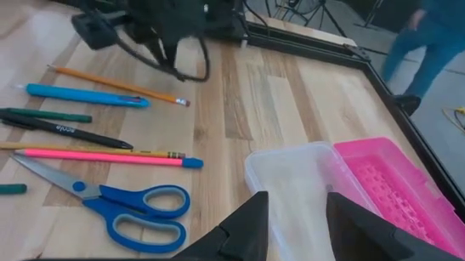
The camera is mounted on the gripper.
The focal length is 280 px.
The in-plane displacement between the gripper axis and the grey-blue pen seen at (36,89) amounts to 29.4 cm to the left and 1.3 cm up.
The grey-blue pen seen at (36,89) has a depth from the camera of 32.9 cm.
The gripper's remaining advance to be level with the green pen seen at (31,113) is 20.8 cm.
